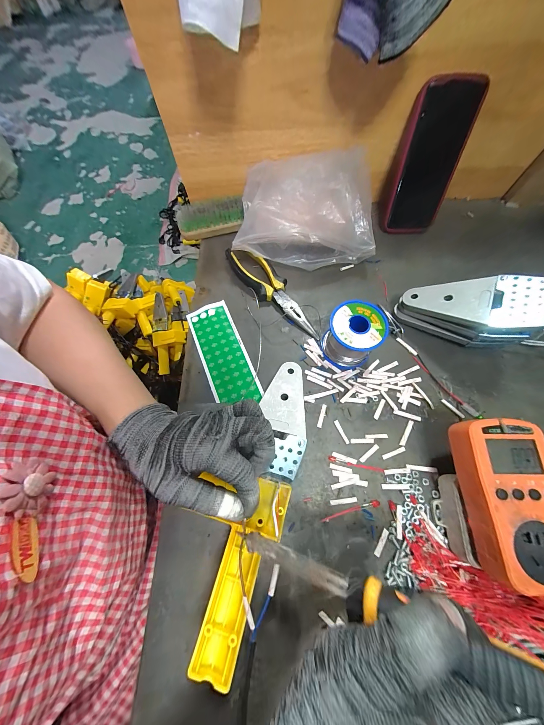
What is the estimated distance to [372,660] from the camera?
0.385ft

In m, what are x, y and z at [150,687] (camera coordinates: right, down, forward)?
(-0.109, 0.291, 0.215)

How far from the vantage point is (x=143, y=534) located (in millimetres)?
249

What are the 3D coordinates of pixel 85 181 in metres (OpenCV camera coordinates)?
(-1.366, -1.320, 1.756)

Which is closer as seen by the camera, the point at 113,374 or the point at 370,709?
the point at 370,709

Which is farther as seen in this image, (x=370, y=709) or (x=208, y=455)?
(x=208, y=455)

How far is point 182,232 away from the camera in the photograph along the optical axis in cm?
39.9

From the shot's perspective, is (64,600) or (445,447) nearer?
(64,600)

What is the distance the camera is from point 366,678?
0.380 feet

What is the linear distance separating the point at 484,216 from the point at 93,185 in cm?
237.4

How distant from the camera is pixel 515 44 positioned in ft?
0.923

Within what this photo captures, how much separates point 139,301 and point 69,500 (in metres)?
0.778

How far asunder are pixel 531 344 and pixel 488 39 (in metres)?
0.365

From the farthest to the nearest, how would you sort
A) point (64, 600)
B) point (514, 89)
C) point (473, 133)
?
point (473, 133), point (514, 89), point (64, 600)

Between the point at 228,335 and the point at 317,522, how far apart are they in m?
0.250

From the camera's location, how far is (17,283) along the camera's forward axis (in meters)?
0.230

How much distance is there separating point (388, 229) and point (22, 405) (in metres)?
0.507

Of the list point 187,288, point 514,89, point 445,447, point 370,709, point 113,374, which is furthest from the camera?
point 187,288

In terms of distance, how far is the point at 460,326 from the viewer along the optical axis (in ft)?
0.960

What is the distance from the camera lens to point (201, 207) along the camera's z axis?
1.291 feet

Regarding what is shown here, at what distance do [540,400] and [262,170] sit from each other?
1.598 feet

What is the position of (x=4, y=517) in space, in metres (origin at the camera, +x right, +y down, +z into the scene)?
(-0.162, 0.094, 0.146)

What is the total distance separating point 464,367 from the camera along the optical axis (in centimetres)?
32.3
